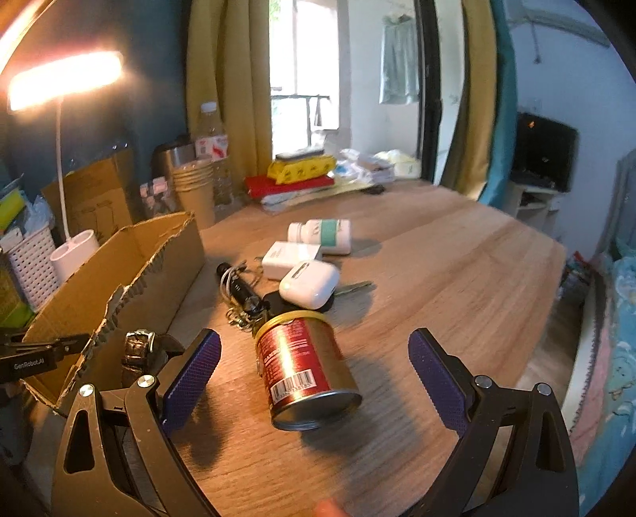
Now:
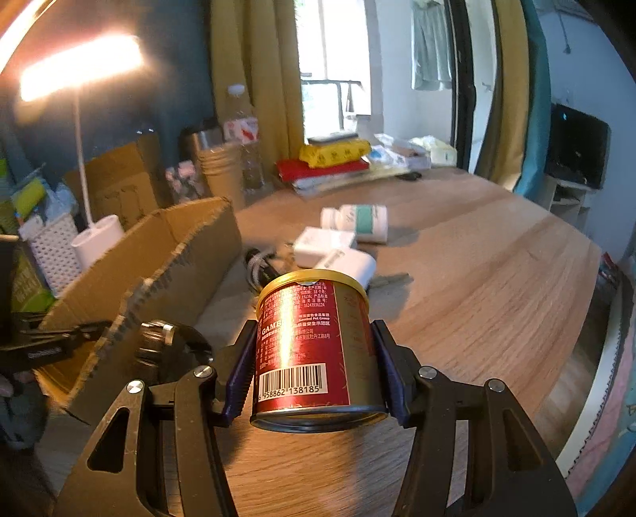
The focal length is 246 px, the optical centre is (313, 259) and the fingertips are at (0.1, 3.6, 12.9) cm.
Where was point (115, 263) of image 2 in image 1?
[89, 277]
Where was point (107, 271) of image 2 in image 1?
[83, 285]
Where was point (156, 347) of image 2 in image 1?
[140, 353]
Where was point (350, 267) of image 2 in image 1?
[315, 277]
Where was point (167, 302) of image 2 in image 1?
[144, 312]
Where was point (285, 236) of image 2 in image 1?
[254, 250]
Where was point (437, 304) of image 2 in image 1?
[399, 308]
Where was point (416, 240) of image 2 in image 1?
[379, 250]
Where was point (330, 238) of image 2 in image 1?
[297, 251]
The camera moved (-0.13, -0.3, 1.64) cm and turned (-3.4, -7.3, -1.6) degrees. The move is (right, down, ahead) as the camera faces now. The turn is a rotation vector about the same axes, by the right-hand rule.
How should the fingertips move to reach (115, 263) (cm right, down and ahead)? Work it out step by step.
Match in image 1: (89, 277)
Lens distortion: too large to triangulate
Depth: about 20.8 cm
Right of the camera: about -22.2 cm
Down from the camera: about 0.4 cm
Offset = (right, down, depth) - fingertips = (-22.2, 0.4, 20.8) - (0.1, 3.6, 12.9) = (-22.3, -3.2, 7.9) cm
Would closing now pinch that exact spot? no
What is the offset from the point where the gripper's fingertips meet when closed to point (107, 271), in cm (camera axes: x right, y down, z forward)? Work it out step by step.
Match in image 1: (83, 285)
Lens distortion: too large to triangulate
Depth: about 19.8 cm
Right of the camera: about -22.6 cm
Down from the camera: about 1.3 cm
Offset = (right, down, depth) - fingertips = (-22.6, 1.3, 19.8) - (0.1, 3.6, 12.9) = (-22.7, -2.3, 6.9) cm
Would closing now pinch that exact spot? no
